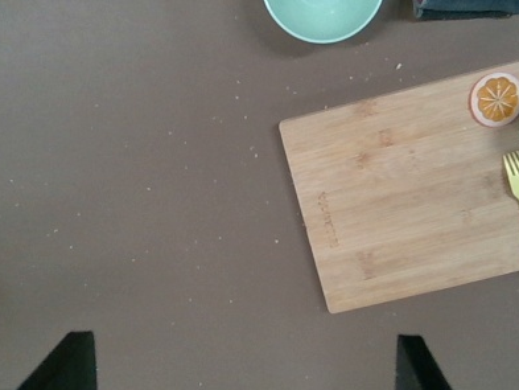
> How far are the tips of the gripper jaws from the wooden cutting board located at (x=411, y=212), in cm? Just the number.
44.2
